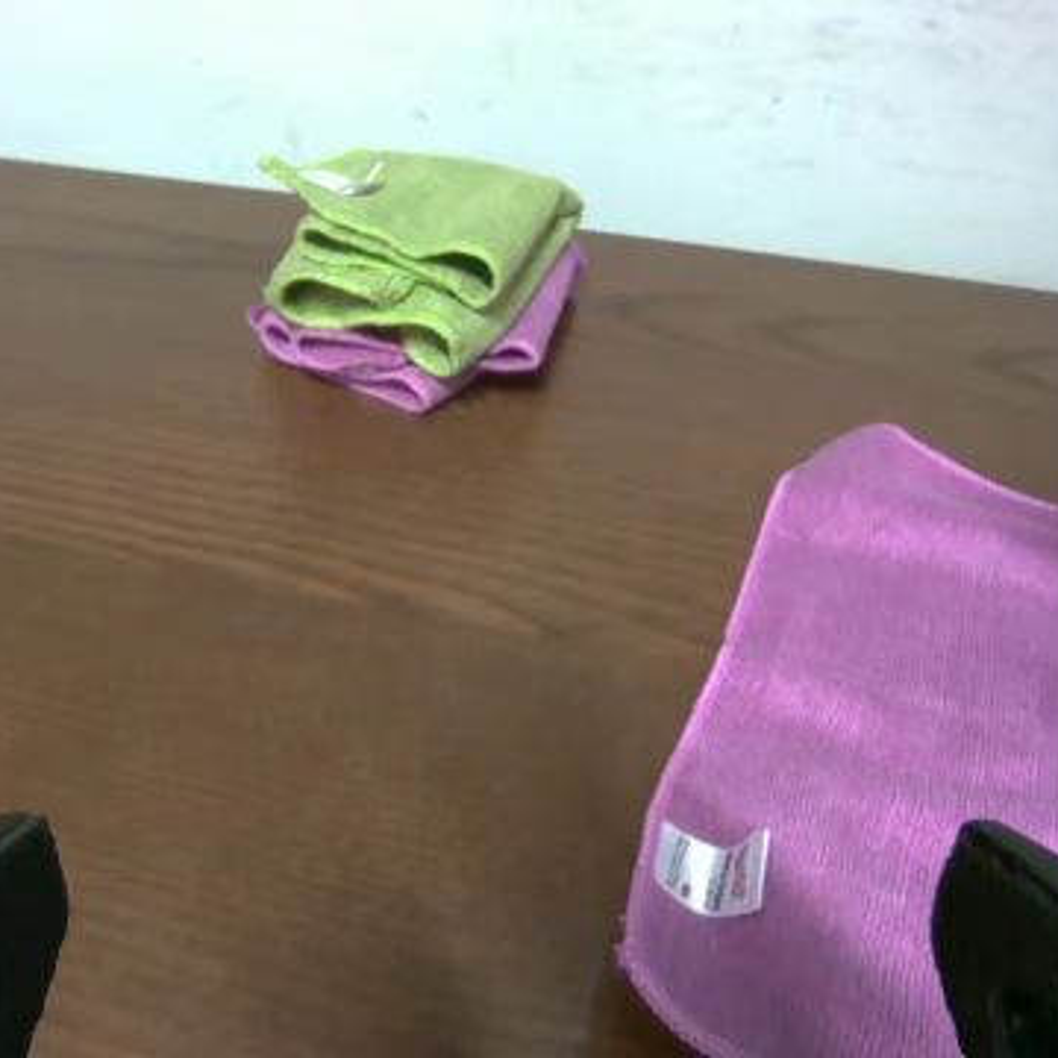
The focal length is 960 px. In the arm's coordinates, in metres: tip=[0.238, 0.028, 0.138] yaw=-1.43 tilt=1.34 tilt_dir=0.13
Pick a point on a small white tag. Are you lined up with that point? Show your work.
Small white tag: pixel (709, 877)
Where the gripper would land if it went straight down: below the image
Error right in the image ≈ 0.069 m
Error up in the image ≈ 0.091 m
Image right, in the arm's axes = (cos(yaw), sin(yaw)) = (cos(-1.43), sin(-1.43)) = (0.140, -0.990)
Image up, in the arm's axes = (-sin(yaw), cos(yaw)) = (0.990, 0.140)
Move = error right * image right + error up * image up = 0.069 * (0.140, -0.990) + 0.091 * (0.990, 0.140) = (0.100, -0.056) m
Target = tip + move = (0.238, 0.028) + (0.100, -0.056) = (0.338, -0.028) m
Distance to move = sqrt(0.100^2 + (-0.056)^2) = 0.115 m
Lined up (within 0.02 m)? 0.115 >= 0.02, so no
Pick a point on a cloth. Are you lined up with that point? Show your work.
Cloth: pixel (997, 656)
Where the gripper would land if it went straight down: below the image
Error right in the image ≈ 0.185 m
Error up in the image ≈ 0.178 m
Image right, in the arm's axes = (cos(yaw), sin(yaw)) = (cos(-1.43), sin(-1.43)) = (0.140, -0.990)
Image up, in the arm's axes = (-sin(yaw), cos(yaw)) = (0.990, 0.140)
Move = error right * image right + error up * image up = 0.185 * (0.140, -0.990) + 0.178 * (0.990, 0.140) = (0.202, -0.158) m
Target = tip + move = (0.238, 0.028) + (0.202, -0.158) = (0.440, -0.130) m
Distance to move = sqrt(0.202^2 + (-0.158)^2) = 0.256 m
Lined up (within 0.02 m)? 0.256 >= 0.02, so no
